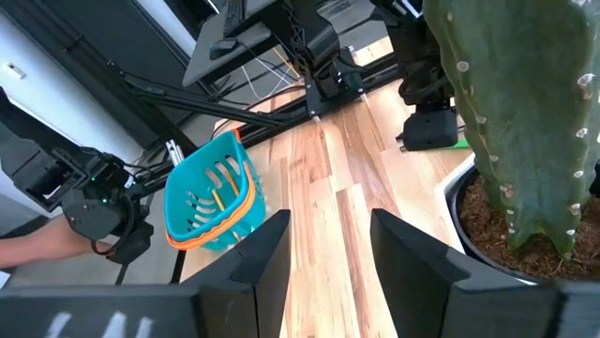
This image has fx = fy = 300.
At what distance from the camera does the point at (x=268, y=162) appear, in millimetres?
645 mm
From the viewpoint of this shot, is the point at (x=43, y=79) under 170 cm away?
no
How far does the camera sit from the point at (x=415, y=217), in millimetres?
408 mm
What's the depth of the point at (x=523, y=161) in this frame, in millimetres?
161 mm
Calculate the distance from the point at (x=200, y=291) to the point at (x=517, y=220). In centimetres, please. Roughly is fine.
22 cm
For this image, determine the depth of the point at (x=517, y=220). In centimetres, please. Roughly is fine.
20 cm
